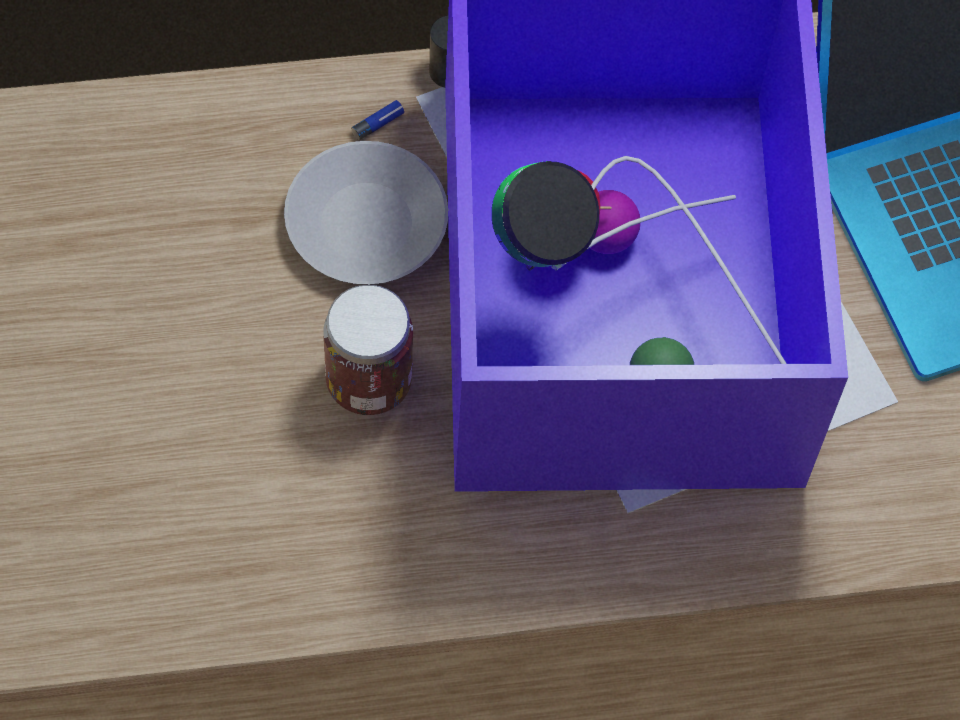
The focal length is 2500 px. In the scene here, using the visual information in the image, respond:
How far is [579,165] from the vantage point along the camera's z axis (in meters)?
2.267

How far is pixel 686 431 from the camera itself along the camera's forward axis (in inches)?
79.77

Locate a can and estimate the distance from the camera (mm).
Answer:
(545, 214), 2036 mm

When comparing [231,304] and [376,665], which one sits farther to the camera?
[376,665]

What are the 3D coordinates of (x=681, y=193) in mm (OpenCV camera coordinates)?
(182, -150, 2258)

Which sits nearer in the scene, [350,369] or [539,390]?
[539,390]

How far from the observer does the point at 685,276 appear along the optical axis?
2.221 metres

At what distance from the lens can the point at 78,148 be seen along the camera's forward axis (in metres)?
2.263

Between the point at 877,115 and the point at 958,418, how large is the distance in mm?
287

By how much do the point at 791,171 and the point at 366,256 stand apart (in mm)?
383

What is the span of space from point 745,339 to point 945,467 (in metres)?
0.205

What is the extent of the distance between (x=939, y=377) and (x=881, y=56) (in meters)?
0.286

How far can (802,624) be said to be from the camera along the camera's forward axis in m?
3.053

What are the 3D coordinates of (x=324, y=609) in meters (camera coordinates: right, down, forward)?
(-0.129, 0.207, 2.079)

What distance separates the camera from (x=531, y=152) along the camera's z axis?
2.271 m

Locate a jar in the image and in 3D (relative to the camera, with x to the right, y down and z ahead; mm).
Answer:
[368, 350], at (-92, -8, 2060)

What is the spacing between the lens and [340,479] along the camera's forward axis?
2.131m

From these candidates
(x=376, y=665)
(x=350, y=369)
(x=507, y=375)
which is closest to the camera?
(x=507, y=375)

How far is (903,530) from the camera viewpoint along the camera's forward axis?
2.128 metres
